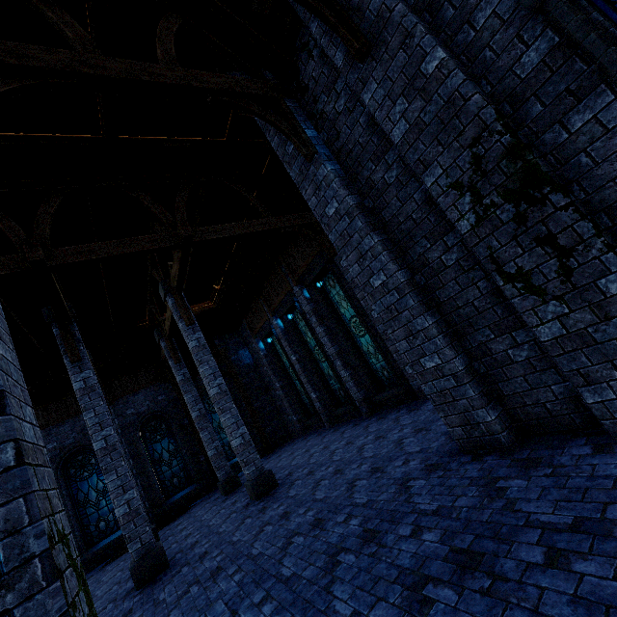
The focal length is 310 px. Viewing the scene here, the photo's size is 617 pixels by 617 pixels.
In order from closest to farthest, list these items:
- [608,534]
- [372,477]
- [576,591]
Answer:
[576,591] → [608,534] → [372,477]

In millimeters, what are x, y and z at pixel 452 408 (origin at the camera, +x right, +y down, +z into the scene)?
(2141, 1482, 4582)

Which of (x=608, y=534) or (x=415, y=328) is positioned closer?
(x=608, y=534)

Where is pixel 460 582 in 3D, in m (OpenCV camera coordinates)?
(1.26, 2.28, 2.56)

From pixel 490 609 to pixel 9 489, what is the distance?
11.1ft

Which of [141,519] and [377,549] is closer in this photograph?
[377,549]

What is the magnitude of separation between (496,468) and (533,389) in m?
1.08

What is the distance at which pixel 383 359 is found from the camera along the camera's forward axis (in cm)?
1016

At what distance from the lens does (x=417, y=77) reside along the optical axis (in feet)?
11.9

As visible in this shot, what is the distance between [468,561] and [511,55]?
487 centimetres

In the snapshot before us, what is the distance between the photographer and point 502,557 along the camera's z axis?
2572mm

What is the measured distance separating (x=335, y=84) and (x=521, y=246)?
3.76 m

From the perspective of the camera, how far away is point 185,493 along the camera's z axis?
550 inches

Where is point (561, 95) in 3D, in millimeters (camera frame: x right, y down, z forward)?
(2413, -2027, 2941)

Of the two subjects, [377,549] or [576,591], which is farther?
[377,549]

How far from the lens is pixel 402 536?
357 centimetres

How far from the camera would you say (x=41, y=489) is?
2.24 m

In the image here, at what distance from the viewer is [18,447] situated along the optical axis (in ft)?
6.95

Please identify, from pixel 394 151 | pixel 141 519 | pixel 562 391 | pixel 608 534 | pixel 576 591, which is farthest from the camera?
pixel 141 519

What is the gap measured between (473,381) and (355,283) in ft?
19.6

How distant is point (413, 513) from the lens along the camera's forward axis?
3.90m

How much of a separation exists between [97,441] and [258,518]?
4.40 m

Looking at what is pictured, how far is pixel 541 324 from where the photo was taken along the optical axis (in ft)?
11.1
